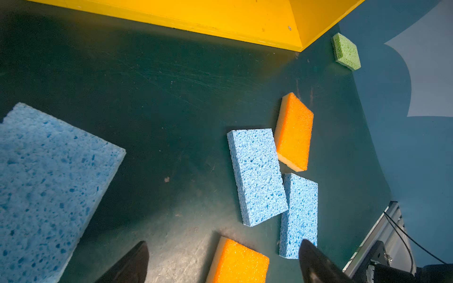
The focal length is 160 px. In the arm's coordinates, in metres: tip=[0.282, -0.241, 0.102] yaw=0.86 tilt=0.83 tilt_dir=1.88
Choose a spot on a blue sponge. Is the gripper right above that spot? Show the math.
Blue sponge: pixel (48, 184)
Spot straight below the gripper: (178, 222)
Offset right in the image ≈ -0.103 m
Offset up in the image ≈ 0.037 m
Image right, in the arm's axes = (cos(yaw), sin(yaw)) = (cos(0.86), sin(0.86)) = (0.652, 0.758)
Image up, in the arm's axes = (-sin(yaw), cos(yaw)) = (-0.758, 0.652)
Move = offset right × image right + offset up × image up = -0.103 × (0.652, 0.758) + 0.037 × (-0.758, 0.652) = (-0.095, -0.054) m
Goal = tip + move = (0.282, -0.241) + (-0.095, -0.054) = (0.187, -0.295) m
Distance to move = √((-0.095)² + (-0.054)²) = 0.109 m
Lined up (within 0.02 m)? 0.109 ≥ 0.02, so no
